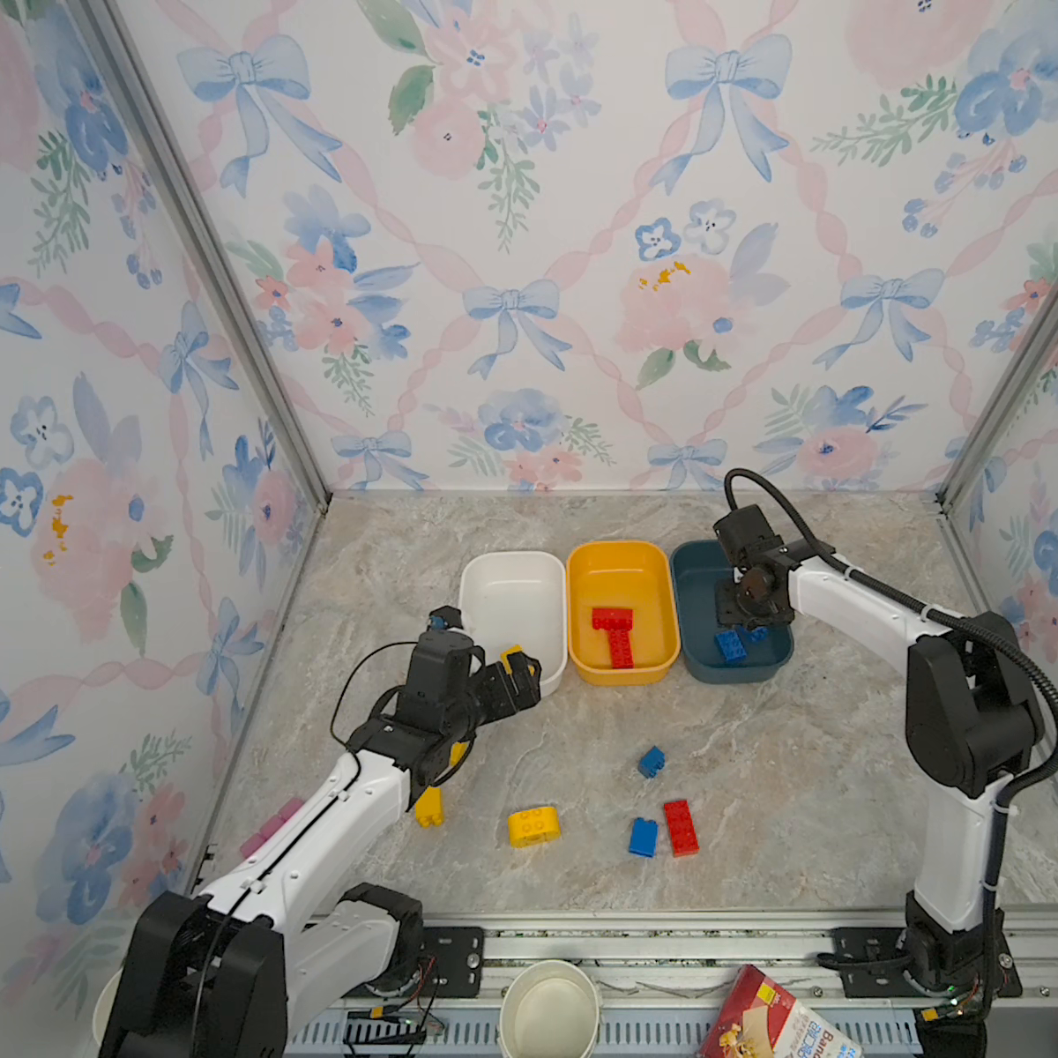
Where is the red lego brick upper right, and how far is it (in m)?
(603, 618), 1.022 m
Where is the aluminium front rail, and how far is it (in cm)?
(651, 972), 75.6 cm
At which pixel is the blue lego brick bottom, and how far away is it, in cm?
(643, 842), 83.6 cm
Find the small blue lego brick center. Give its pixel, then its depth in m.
(654, 759), 0.890 m
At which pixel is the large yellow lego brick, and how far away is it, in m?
(538, 825), 0.821 m
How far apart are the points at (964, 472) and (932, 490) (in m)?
0.081
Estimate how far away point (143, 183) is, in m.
0.794
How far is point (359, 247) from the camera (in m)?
0.916
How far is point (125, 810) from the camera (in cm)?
75.0
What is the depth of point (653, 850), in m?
0.834
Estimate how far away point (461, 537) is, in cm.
116.9
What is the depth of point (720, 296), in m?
0.971
